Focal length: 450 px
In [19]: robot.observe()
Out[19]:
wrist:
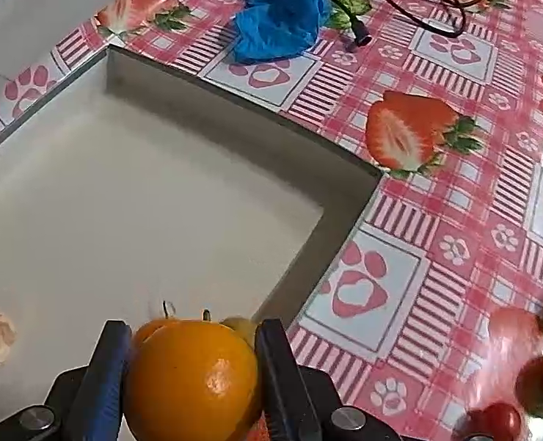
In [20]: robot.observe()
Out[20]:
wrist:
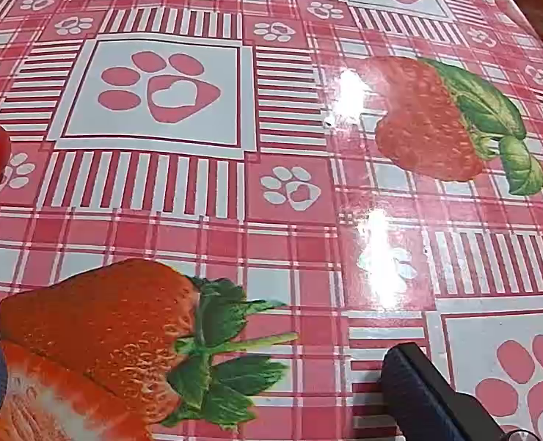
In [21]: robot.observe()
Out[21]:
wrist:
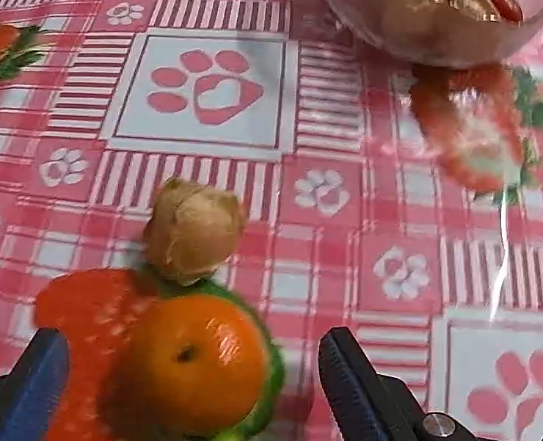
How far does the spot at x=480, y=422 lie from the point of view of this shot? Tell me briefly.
Close to 12.7 cm.
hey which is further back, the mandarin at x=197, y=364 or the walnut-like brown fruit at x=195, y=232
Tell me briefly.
The walnut-like brown fruit, I'd say.
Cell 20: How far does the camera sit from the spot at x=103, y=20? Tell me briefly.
19.3 cm.
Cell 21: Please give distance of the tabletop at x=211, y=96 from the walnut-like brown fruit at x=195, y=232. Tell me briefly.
About 7.4 cm.
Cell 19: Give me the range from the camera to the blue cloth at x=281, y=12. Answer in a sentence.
It's about 35.0 cm away.
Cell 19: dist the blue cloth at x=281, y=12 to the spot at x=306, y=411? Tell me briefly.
approx 33.8 cm
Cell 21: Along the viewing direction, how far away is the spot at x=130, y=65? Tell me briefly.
About 18.5 cm.
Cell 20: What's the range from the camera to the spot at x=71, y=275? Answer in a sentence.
I'd say 11.9 cm.
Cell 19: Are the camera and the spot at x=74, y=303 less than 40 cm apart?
Yep.
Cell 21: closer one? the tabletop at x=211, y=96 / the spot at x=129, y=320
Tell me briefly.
Should be the spot at x=129, y=320.
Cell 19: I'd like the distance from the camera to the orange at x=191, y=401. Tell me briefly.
Maybe 9.1 cm.
